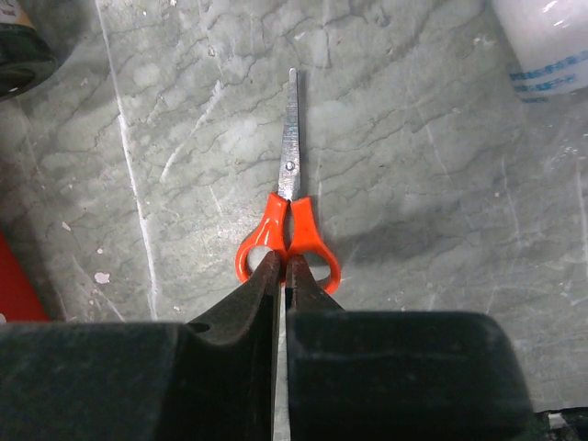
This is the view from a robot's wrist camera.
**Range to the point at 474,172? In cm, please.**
12.9

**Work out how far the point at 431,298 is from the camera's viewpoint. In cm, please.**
15.5

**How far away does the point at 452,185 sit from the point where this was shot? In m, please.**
0.132

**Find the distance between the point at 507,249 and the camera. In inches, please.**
5.5

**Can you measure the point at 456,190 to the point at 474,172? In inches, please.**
0.4

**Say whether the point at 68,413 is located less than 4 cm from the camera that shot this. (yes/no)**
yes

